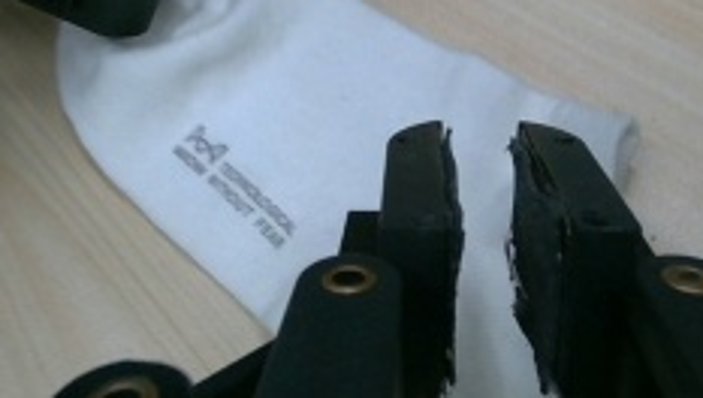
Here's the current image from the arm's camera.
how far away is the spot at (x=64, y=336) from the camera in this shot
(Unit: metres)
Roughly 0.164 metres from the viewpoint.
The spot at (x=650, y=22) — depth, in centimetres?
It's about 15.8 centimetres away.
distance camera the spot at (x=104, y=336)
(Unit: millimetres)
Maybe 161 millimetres.
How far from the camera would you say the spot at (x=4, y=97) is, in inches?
Estimated at 8.1 inches.
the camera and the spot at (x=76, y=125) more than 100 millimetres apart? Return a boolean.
true
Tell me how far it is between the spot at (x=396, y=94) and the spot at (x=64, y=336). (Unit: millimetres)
About 97 millimetres apart.
